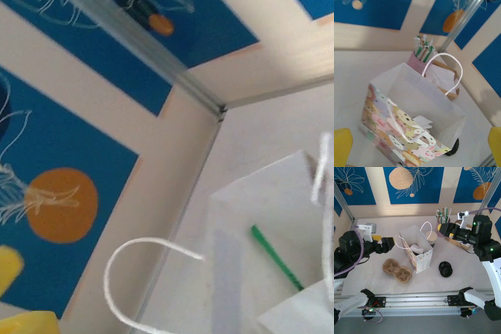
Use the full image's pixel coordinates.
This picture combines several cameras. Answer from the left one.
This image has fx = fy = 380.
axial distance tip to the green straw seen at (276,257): 10.7 in
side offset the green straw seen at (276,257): Right: 3.2 in
